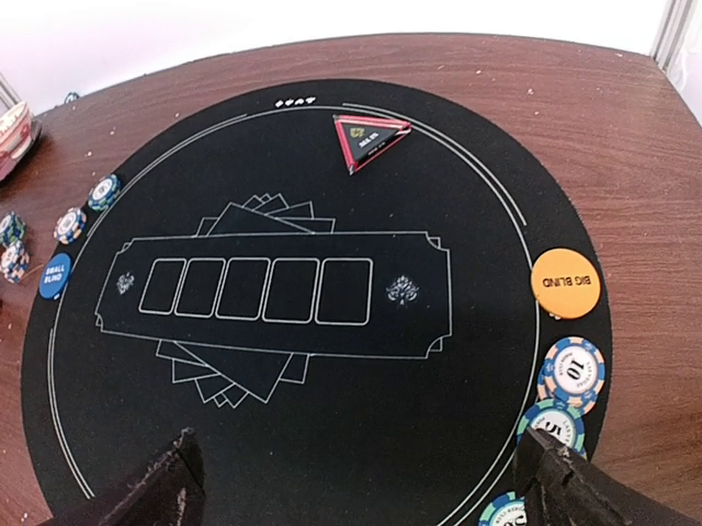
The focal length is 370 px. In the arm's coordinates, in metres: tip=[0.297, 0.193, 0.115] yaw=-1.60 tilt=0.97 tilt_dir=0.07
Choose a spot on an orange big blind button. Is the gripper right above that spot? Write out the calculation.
Orange big blind button: pixel (566, 287)
Going straight down, the gripper lands at: (391, 461)
Gap right in the image ~ 0.116 m
Gap up in the image ~ 0.092 m
Image right, in the arm's axes = (cos(yaw), sin(yaw)) = (cos(-1.60), sin(-1.60)) = (-0.029, -1.000)
Image up, in the arm's axes = (-sin(yaw), cos(yaw)) = (1.000, -0.029)
Move = gap right * image right + gap up * image up = 0.116 * (-0.029, -1.000) + 0.092 * (1.000, -0.029) = (0.089, -0.119) m
Goal = tip + move = (0.297, 0.193) + (0.089, -0.119) = (0.386, 0.074) m
Distance to move = sqrt(0.089**2 + (-0.119)**2) = 0.149 m
Lined up (within 0.02 m)? 0.149 >= 0.02, so no
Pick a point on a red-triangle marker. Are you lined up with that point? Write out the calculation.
Red-triangle marker: pixel (366, 137)
Going straight down, the gripper lands at: (391, 461)
Gap right in the image ~ -0.006 m
Gap up in the image ~ 0.237 m
Image right, in the arm's axes = (cos(yaw), sin(yaw)) = (cos(-1.60), sin(-1.60)) = (-0.029, -1.000)
Image up, in the arm's axes = (-sin(yaw), cos(yaw)) = (1.000, -0.029)
Move = gap right * image right + gap up * image up = -0.006 * (-0.029, -1.000) + 0.237 * (1.000, -0.029) = (0.237, -0.001) m
Goal = tip + move = (0.297, 0.193) + (0.237, -0.001) = (0.534, 0.192) m
Distance to move = sqrt(0.237**2 + (-0.001)**2) = 0.237 m
Lined up (within 0.02 m)? 0.237 >= 0.02, so no
